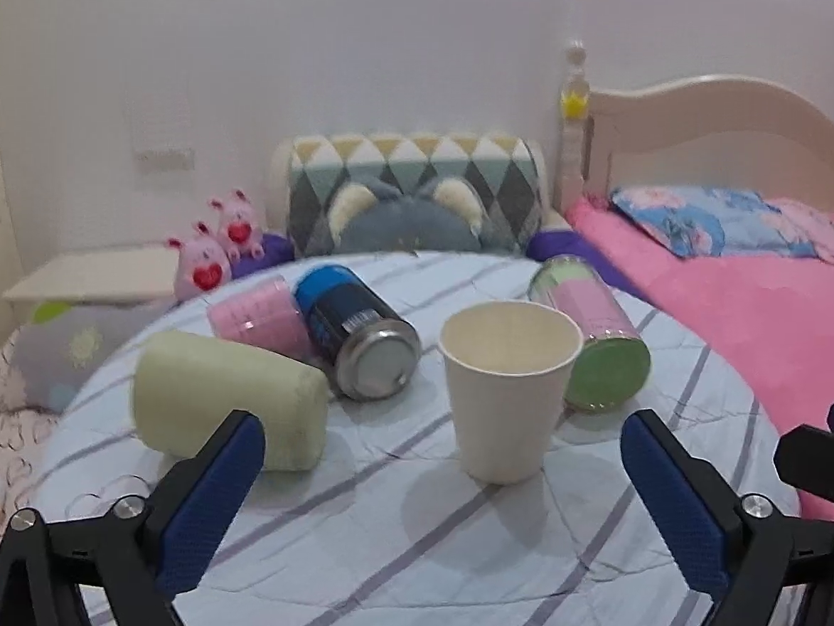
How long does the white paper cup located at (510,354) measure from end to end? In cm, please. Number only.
10.2

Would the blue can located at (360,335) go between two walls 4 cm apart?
No

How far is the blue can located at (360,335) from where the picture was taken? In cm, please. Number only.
27.7

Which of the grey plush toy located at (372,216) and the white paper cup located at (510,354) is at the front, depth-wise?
white paper cup

